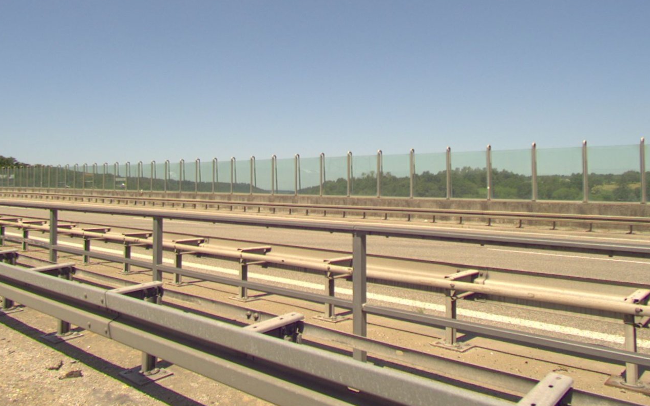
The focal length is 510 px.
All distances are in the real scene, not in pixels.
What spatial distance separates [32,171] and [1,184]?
401 inches

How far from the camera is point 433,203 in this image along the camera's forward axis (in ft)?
84.3

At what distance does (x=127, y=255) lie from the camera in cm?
1092

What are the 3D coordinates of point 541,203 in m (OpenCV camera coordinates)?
(9.29, 0.00, 22.55)

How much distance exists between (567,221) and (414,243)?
29.0 ft

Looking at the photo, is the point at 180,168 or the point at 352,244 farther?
the point at 180,168

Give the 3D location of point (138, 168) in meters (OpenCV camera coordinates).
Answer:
(-15.80, -2.83, 42.65)

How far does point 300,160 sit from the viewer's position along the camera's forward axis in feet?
103

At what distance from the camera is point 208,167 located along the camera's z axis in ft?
120

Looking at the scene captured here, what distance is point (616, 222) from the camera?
19.7 meters

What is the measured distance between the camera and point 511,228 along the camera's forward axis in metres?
22.5

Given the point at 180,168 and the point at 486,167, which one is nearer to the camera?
the point at 486,167

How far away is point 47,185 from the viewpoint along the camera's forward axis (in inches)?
2116

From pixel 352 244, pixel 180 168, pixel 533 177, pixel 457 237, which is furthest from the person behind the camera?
pixel 180 168

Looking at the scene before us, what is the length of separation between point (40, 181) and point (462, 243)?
175ft

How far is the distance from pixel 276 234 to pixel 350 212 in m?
9.84

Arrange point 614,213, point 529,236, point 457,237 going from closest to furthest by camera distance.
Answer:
point 457,237
point 529,236
point 614,213

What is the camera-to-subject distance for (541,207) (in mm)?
22532

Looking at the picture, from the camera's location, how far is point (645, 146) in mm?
20228

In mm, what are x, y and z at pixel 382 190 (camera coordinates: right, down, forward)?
(3077, -696, 27921)

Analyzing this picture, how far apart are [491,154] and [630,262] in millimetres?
12784

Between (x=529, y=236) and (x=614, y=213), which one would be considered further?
(x=614, y=213)

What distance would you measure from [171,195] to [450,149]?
75.8 feet
